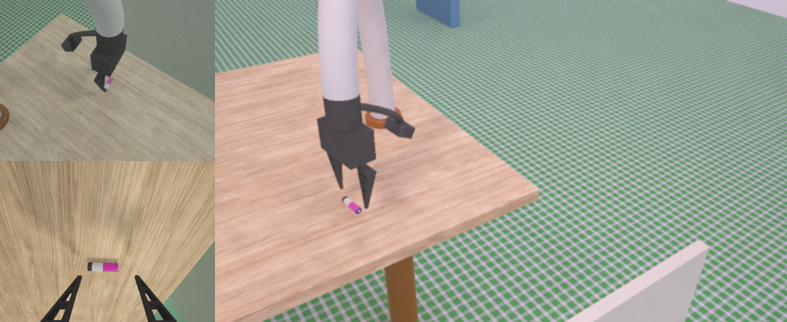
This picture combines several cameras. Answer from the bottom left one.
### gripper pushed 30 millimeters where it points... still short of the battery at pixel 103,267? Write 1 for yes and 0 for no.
0

